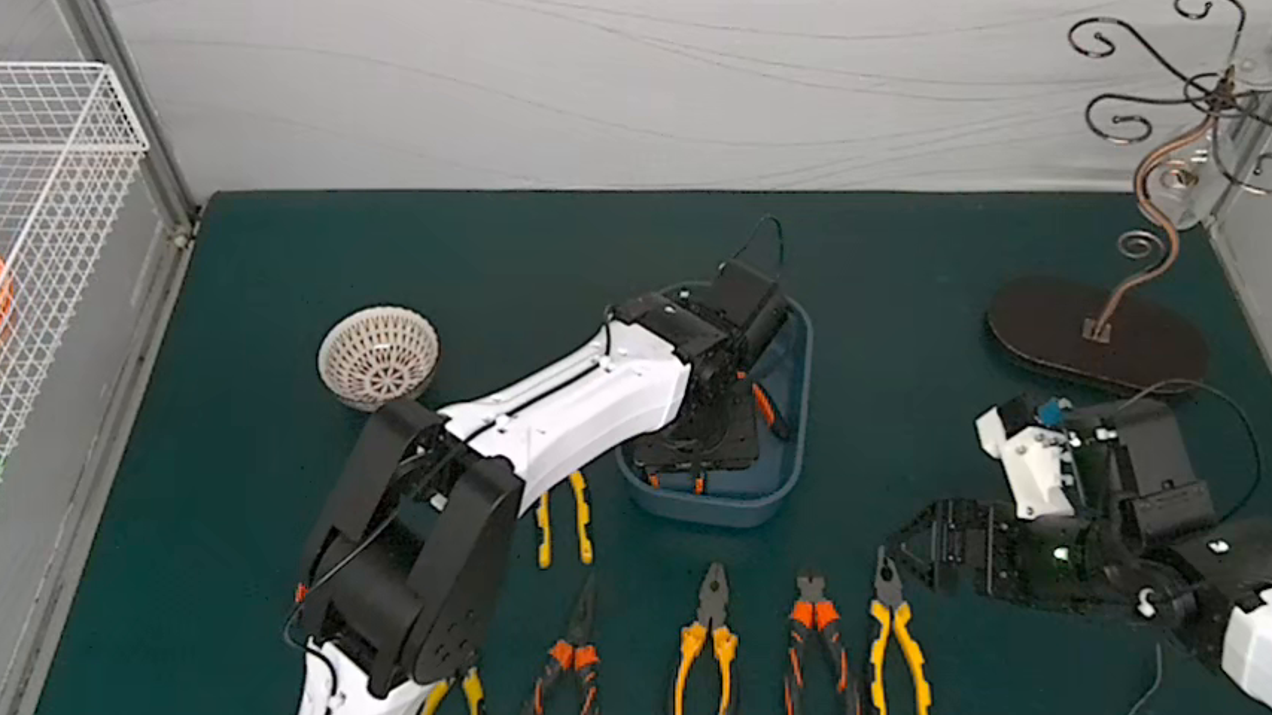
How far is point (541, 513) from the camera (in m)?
0.974
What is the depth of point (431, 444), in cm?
58.6
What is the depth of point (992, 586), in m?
0.726
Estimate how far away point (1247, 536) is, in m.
0.606
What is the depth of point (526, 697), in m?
0.875
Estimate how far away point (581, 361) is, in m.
0.664
